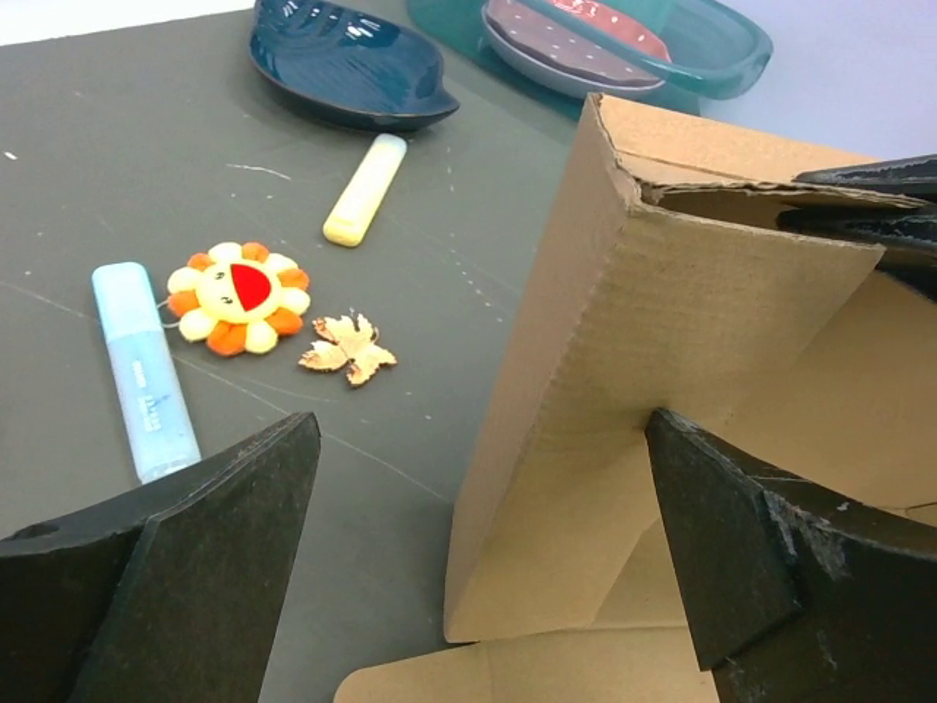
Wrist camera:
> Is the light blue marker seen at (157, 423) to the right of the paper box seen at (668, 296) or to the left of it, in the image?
left
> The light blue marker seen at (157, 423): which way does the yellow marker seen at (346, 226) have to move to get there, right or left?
left
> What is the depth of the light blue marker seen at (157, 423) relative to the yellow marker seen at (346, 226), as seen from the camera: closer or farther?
closer
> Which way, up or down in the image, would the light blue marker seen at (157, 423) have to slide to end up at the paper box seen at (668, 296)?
up
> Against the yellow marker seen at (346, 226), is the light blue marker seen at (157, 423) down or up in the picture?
down
